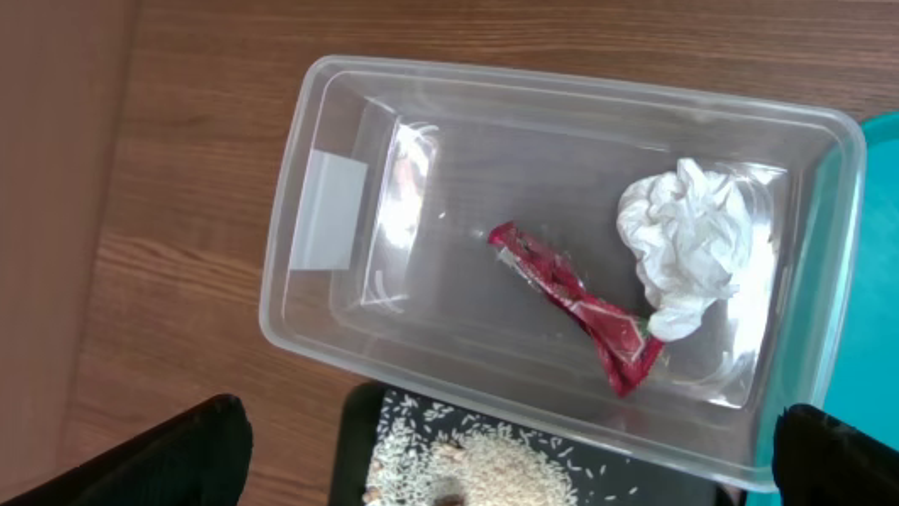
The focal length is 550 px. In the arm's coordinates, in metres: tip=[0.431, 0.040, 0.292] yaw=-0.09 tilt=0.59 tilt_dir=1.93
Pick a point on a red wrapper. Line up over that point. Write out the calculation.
Red wrapper: at (627, 349)
Going straight down, the gripper lands at: (628, 314)
Error right in the image ≈ -0.001 m
Error up in the image ≈ -0.022 m
Image right, in the arm's axes = (cos(yaw), sin(yaw)) = (cos(-0.09), sin(-0.09)) = (0.996, -0.090)
Image up, in the arm's axes = (-sin(yaw), cos(yaw)) = (0.090, 0.996)
Move = error right × image right + error up × image up = -0.001 × (0.996, -0.090) + (-0.022) × (0.090, 0.996) = (-0.003, -0.022) m
Target = tip + move = (0.431, 0.040) + (-0.003, -0.022) = (0.428, 0.018) m
Distance to move = √((-0.003)² + (-0.022)²) = 0.022 m
Lined up to begin with (within 0.02 m)? 0.022 ≥ 0.02, so no
